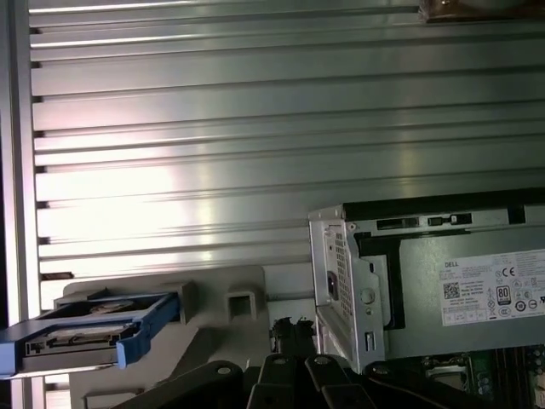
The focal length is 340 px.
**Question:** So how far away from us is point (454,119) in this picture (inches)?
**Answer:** 15.1 inches

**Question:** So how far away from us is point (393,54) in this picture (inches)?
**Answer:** 15.2 inches

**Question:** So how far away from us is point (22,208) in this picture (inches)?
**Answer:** 14.6 inches

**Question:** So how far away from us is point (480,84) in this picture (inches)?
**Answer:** 15.2 inches

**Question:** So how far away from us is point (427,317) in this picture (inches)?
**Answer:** 8.5 inches

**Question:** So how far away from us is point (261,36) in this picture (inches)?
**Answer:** 15.1 inches

